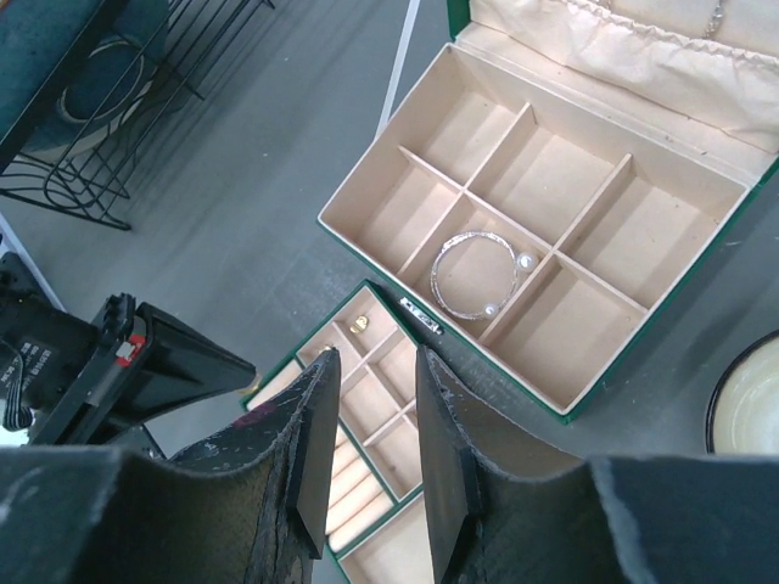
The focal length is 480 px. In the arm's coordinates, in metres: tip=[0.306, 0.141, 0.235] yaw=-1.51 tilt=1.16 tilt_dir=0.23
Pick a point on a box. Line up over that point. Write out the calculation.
Box: at (604, 183)
Spot straight below the gripper: (489, 393)
Error right in the picture ≈ 0.089 m
Error up in the picture ≈ 0.133 m
Picture right, in the arm's axes = (cos(yaw), sin(yaw)) = (cos(-1.51), sin(-1.51)) = (0.061, -0.998)
Picture up, in the arm's axes = (-sin(yaw), cos(yaw)) = (0.998, 0.061)
Move = error right · picture right + error up · picture up = 0.089 · (0.061, -0.998) + 0.133 · (0.998, 0.061) = (0.138, -0.081) m
Goal = tip + move = (0.306, 0.141) + (0.138, -0.081) = (0.444, 0.060) m
Length of the move = √(0.138² + (-0.081)²) = 0.160 m
Lined up before the move (within 0.02 m)? 0.160 ≥ 0.02, so no
